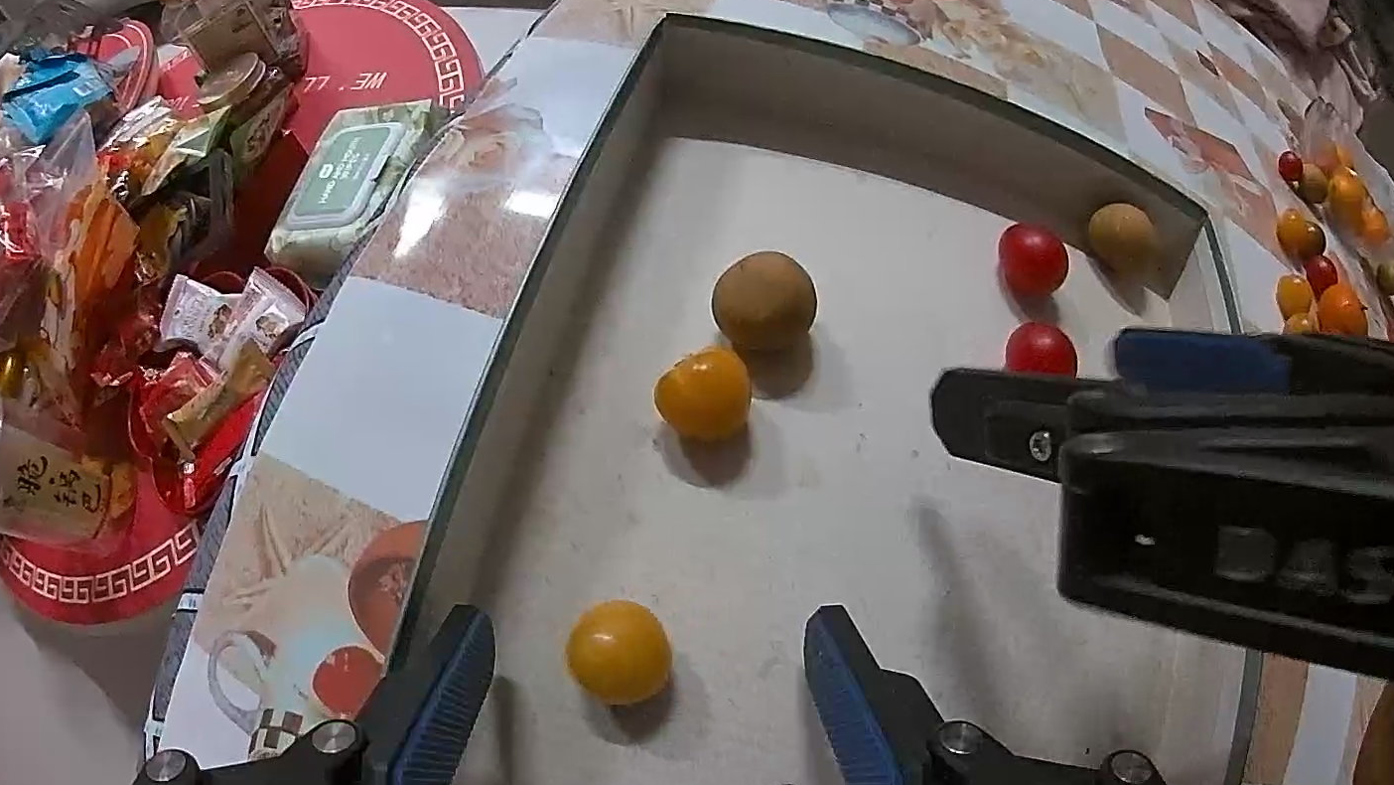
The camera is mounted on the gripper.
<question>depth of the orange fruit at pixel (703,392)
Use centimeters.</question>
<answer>About 13.3 centimeters</answer>
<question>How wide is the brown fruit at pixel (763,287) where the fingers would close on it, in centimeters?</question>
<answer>About 2.5 centimeters</answer>
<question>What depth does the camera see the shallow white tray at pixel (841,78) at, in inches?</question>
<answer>About 6.4 inches</answer>
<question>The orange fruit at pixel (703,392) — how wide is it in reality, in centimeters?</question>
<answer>About 2.2 centimeters</answer>
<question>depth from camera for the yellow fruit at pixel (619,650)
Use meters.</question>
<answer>About 0.117 meters</answer>
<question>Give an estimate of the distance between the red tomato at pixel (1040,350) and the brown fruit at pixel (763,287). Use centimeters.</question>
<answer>About 7.5 centimeters</answer>
